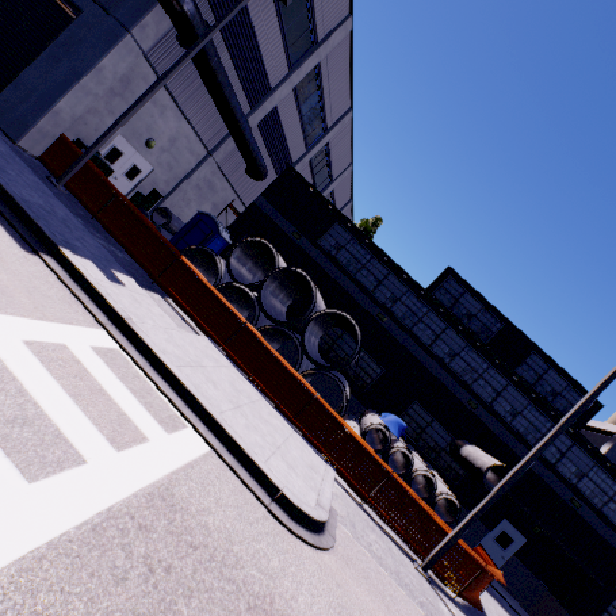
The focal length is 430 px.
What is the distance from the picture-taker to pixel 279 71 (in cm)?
2139

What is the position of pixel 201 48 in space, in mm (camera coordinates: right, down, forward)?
(-3418, -8302, 14104)

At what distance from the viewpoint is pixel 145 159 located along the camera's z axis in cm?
1892

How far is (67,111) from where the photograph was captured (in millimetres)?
14345

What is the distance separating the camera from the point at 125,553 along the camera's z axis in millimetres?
3882

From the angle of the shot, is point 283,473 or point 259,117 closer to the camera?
point 283,473

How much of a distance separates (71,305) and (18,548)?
5.10 m

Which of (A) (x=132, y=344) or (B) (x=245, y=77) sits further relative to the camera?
(B) (x=245, y=77)

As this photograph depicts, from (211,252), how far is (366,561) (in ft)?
37.5

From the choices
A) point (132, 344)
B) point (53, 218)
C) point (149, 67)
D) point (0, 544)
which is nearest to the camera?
point (0, 544)

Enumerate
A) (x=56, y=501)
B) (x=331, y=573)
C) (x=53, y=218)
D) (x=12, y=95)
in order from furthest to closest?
(x=12, y=95) → (x=53, y=218) → (x=331, y=573) → (x=56, y=501)

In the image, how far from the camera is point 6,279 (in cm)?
634

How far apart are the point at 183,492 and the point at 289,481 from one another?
3.10 m

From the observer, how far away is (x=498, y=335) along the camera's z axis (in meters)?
23.7

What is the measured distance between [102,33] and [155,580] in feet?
52.5

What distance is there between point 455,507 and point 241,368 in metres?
8.96

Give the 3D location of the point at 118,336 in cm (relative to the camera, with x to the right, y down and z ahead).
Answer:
(-342, 52, 782)

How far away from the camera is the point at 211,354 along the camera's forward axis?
37.9 ft

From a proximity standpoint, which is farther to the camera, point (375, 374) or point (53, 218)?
point (375, 374)

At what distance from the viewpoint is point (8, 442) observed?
387 centimetres

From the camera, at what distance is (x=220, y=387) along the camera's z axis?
31.3 ft

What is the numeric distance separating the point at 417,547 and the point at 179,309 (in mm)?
9829

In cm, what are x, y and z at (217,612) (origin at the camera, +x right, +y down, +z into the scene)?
(-89, 300, 419)
